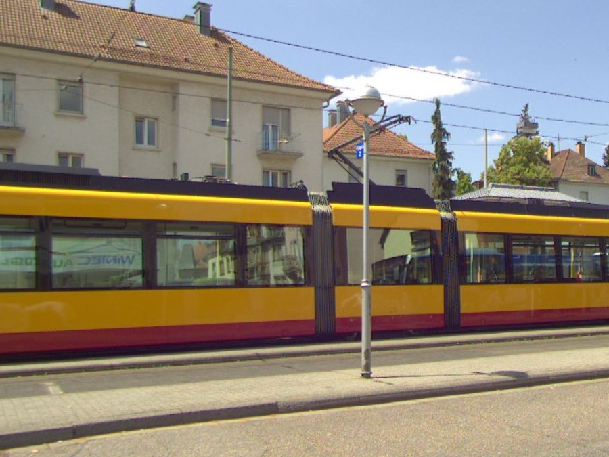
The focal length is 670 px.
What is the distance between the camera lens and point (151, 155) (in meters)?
30.6

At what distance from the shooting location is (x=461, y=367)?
8.68 m

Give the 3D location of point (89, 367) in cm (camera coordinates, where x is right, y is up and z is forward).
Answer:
(-325, -204, 1041)

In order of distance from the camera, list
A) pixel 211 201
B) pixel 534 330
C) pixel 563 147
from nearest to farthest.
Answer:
pixel 211 201 < pixel 534 330 < pixel 563 147

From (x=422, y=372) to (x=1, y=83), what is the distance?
2479 centimetres

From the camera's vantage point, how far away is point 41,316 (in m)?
11.8

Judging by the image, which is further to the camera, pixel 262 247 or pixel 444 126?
pixel 444 126

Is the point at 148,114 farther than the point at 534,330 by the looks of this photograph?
Yes

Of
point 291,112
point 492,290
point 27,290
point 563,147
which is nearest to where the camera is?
point 27,290

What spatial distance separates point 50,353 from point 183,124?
2012 centimetres

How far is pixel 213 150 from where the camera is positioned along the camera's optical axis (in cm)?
3126

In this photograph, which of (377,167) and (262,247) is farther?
(377,167)

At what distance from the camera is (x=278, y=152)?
3265cm

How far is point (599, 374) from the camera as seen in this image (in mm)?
8975

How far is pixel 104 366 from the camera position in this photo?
10444 millimetres

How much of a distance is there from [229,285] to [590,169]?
68156 mm

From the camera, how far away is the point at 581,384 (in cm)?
814

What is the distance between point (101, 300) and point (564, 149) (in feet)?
232

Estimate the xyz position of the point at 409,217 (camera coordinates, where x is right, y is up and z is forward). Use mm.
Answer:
(2458, 239, 15353)

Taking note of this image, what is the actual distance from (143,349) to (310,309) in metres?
3.69

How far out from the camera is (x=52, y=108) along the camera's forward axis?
28.3 meters

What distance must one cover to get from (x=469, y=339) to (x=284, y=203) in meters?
4.74

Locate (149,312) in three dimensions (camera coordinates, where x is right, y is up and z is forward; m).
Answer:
(-2.85, -1.50, 12.57)
